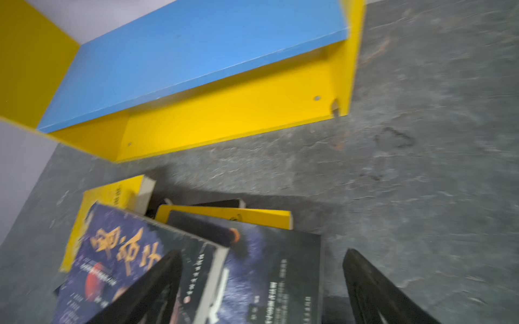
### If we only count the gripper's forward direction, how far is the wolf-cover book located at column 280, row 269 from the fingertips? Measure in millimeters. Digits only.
57

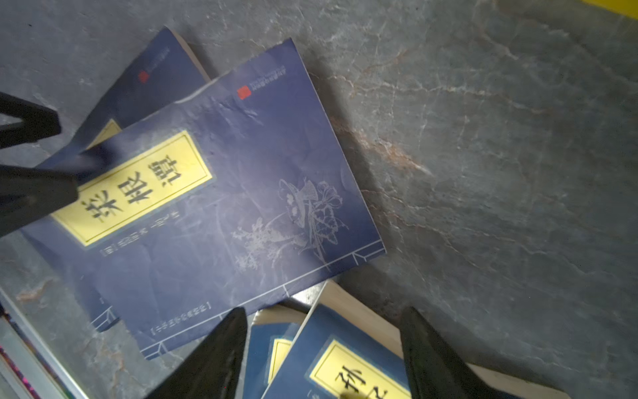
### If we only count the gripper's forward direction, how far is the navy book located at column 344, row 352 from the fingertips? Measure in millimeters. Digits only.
9

